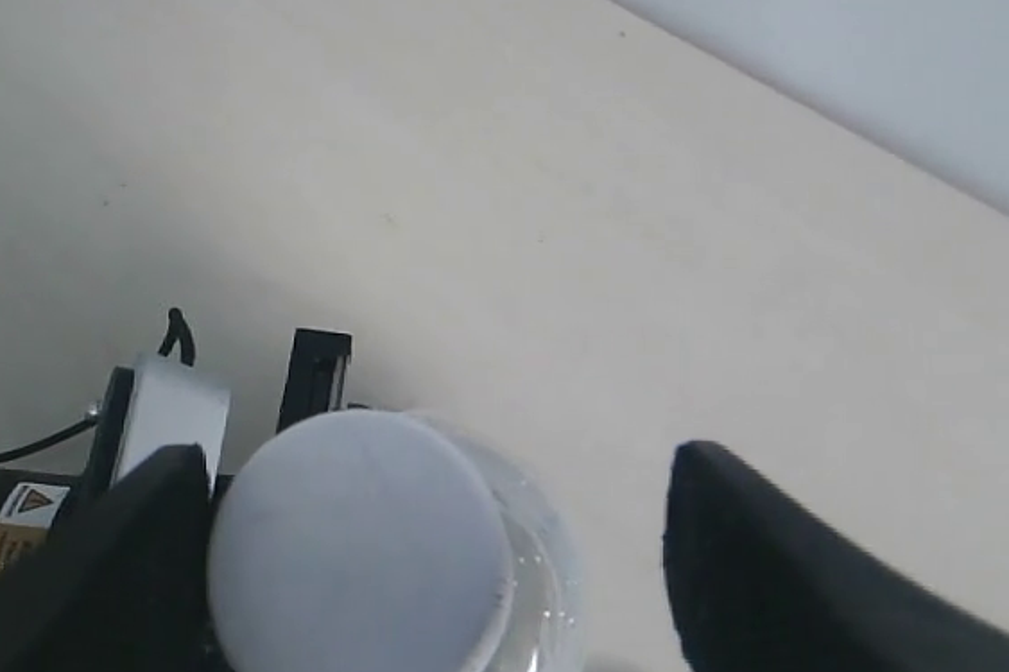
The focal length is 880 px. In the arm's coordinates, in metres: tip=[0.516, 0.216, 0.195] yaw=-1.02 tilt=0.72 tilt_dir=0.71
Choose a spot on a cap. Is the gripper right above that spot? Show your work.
Cap: at (355, 568)
Spot straight below the gripper: (443, 510)
Gap right in the image: about -0.009 m
Gap up in the image: about -0.007 m
Image right, in the arm's axes = (cos(yaw), sin(yaw)) = (cos(-1.02), sin(-1.02)) = (0.523, -0.852)
Image up, in the arm's axes = (-sin(yaw), cos(yaw)) = (0.852, 0.523)
Move = gap right * image right + gap up * image up = -0.009 * (0.523, -0.852) + (-0.007) * (0.852, 0.523) = (-0.011, 0.004) m
Goal = tip + move = (0.516, 0.216) + (-0.011, 0.004) = (0.505, 0.220) m
Distance to move = sqrt((-0.011)^2 + 0.004^2) = 0.012 m
Lined up (within 0.02 m)? 0.012 < 0.02, so yes
